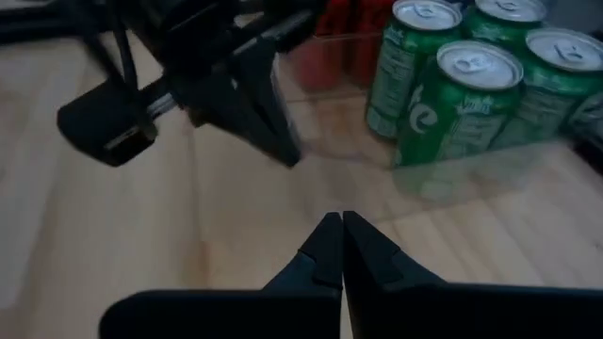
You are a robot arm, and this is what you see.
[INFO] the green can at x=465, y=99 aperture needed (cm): 7
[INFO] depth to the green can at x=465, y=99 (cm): 21
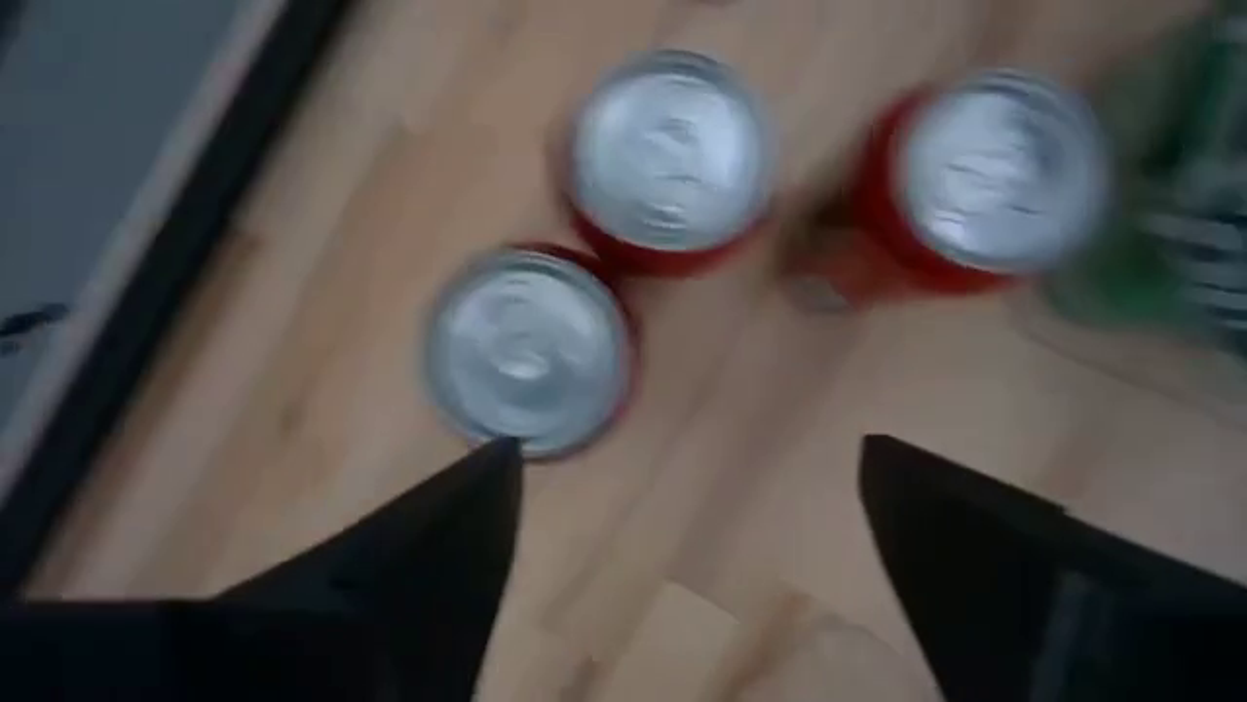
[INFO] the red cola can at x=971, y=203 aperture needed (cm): 6
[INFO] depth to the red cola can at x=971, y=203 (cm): 16
